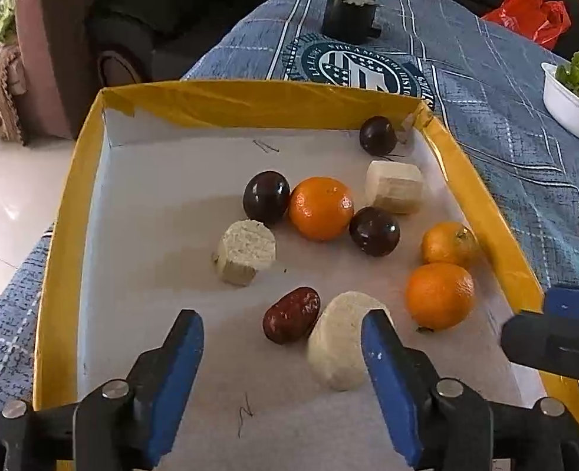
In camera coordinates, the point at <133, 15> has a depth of 94.5 centimeters.
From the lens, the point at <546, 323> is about 9.6 centimeters away.
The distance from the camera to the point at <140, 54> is 104.5 centimeters.
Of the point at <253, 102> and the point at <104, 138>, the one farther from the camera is the point at <253, 102>.
